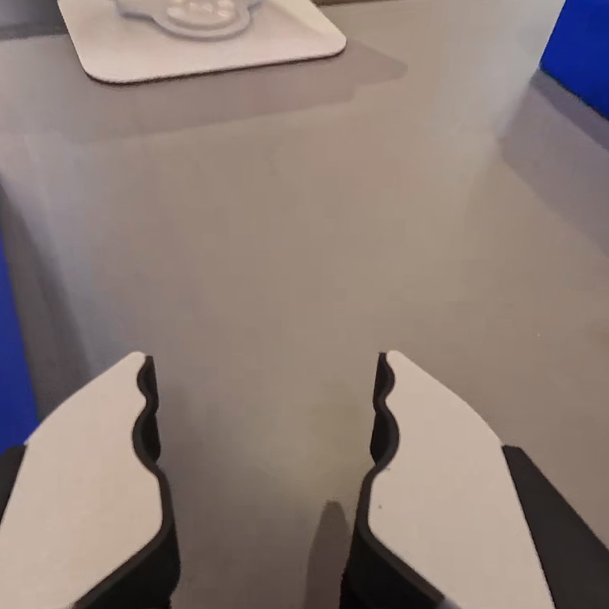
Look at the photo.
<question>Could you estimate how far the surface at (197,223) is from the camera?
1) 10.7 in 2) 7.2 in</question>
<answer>1)</answer>
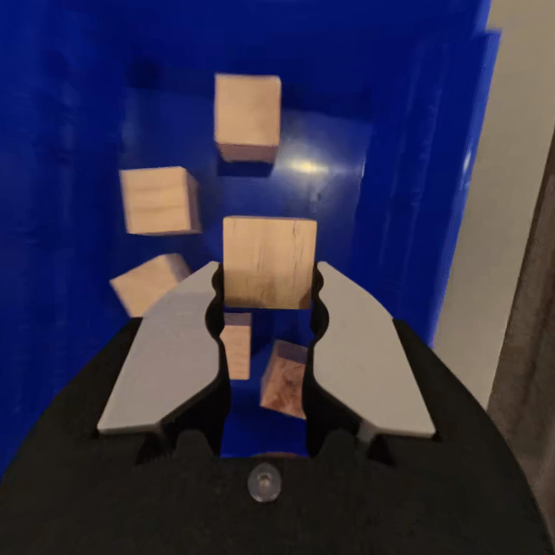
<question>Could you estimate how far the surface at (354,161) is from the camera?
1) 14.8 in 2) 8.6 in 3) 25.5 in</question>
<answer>2)</answer>
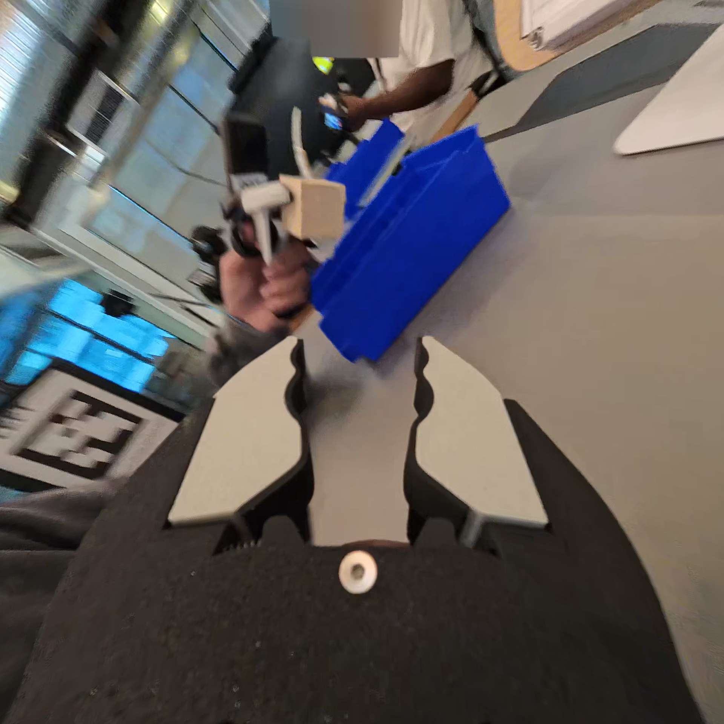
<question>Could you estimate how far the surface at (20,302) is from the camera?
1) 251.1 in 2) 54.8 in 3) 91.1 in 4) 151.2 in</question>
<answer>4)</answer>
